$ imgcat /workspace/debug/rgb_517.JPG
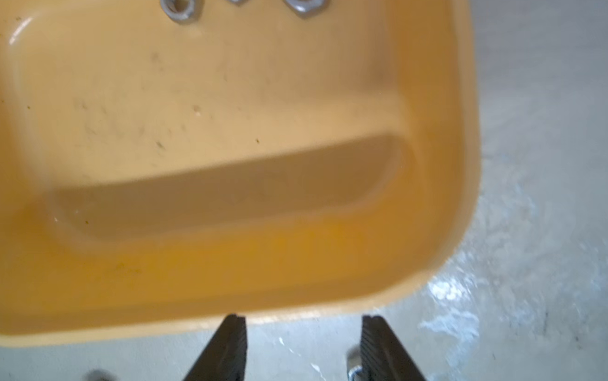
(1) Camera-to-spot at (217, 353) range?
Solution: 3.2 inches
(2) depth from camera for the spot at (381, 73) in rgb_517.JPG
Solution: 6.2 inches
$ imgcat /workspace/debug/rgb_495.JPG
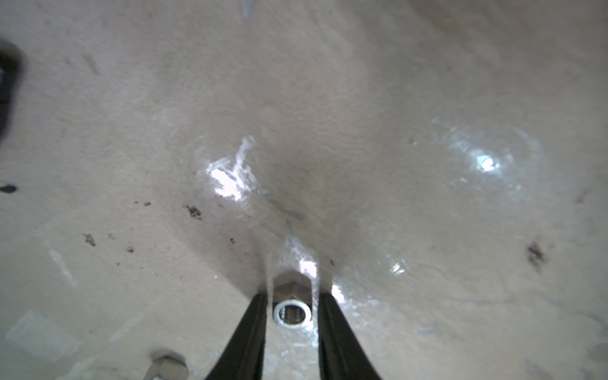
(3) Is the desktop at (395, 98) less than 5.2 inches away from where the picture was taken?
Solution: yes
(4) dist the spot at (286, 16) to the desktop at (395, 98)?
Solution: 1.5 inches
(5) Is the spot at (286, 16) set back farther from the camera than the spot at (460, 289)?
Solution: no
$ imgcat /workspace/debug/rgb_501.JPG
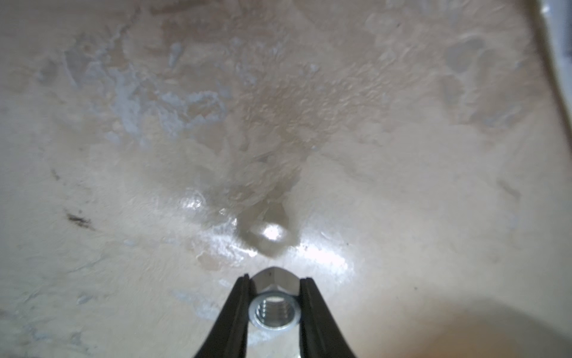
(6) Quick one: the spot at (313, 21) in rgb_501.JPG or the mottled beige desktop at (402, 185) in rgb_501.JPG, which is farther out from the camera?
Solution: the mottled beige desktop at (402, 185) in rgb_501.JPG
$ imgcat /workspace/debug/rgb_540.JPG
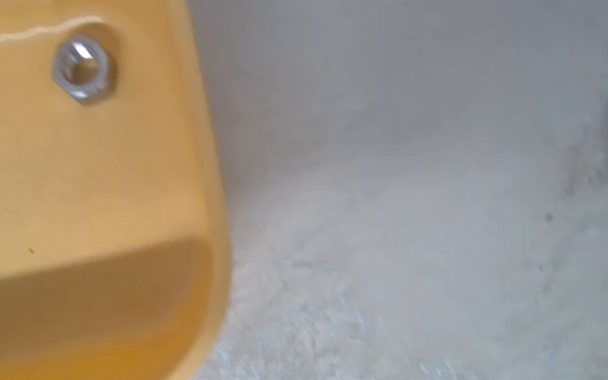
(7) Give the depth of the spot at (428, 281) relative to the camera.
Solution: 8.6 inches
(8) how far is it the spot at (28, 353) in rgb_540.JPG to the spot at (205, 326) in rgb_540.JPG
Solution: 4.3 inches
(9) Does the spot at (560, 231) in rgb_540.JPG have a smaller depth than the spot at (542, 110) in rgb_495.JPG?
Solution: no
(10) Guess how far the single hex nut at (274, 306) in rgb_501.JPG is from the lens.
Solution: 3.4 inches
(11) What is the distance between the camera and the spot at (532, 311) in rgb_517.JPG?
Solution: 7.4 inches
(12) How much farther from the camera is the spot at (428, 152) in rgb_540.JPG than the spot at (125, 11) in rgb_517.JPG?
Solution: 2.4 inches
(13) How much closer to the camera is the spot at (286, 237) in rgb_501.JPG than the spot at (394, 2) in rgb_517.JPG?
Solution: 1.5 inches
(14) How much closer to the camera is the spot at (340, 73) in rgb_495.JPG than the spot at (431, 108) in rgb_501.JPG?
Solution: 1.0 inches
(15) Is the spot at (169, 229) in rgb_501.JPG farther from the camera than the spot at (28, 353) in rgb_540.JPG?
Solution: no
